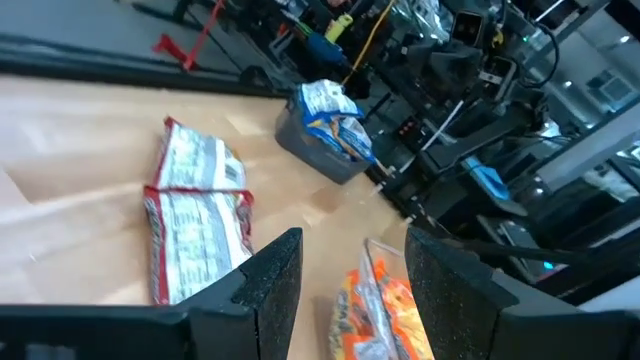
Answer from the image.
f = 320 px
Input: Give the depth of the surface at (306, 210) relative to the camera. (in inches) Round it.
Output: 20 inches
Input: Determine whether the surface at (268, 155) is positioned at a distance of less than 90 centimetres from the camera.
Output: yes
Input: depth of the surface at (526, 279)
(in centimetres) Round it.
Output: 98 centimetres
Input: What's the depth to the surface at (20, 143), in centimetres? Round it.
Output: 27 centimetres
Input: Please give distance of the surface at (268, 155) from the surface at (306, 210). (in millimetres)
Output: 117 millimetres
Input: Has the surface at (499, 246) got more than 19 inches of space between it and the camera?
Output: yes
